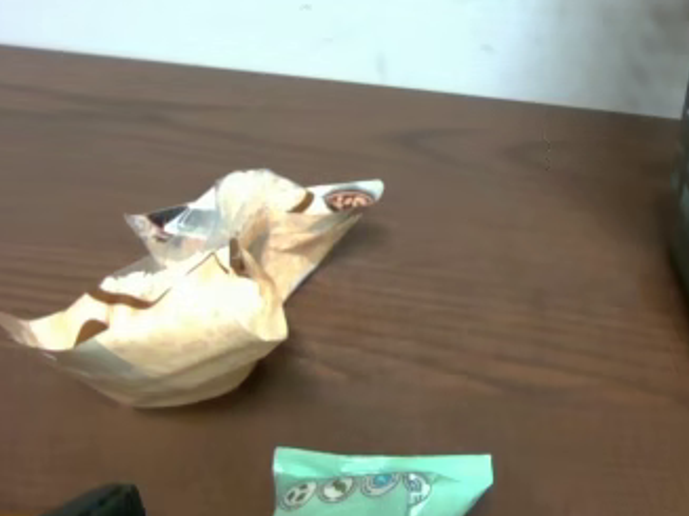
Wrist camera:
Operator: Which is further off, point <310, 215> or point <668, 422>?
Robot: point <310, 215>
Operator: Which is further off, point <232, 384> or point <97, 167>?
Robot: point <97, 167>
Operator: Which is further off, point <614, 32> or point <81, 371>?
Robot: point <614, 32>
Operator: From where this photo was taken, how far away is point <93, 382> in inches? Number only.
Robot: 11.6
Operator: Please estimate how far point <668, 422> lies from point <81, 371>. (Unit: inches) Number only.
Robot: 10.0
